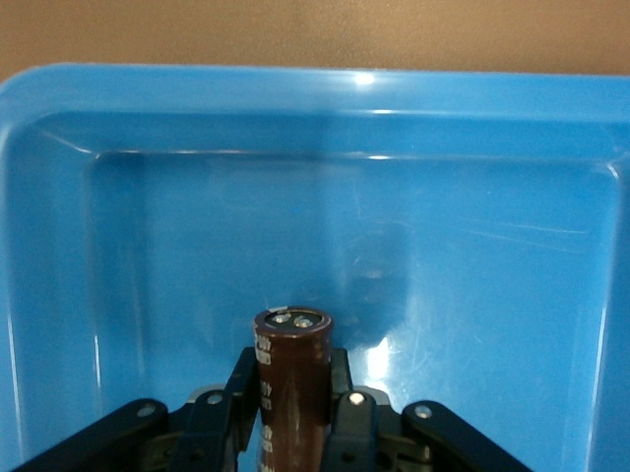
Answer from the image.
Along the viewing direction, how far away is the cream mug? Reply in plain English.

This image doesn't seem to have a cream mug in it.

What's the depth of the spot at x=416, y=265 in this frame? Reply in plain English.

Relative to the camera, the spot at x=416, y=265 sits at a depth of 15.7 cm.

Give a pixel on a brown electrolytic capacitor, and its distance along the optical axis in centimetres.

x=292, y=378, 12.8 cm

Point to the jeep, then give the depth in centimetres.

The camera can't see the jeep from here.

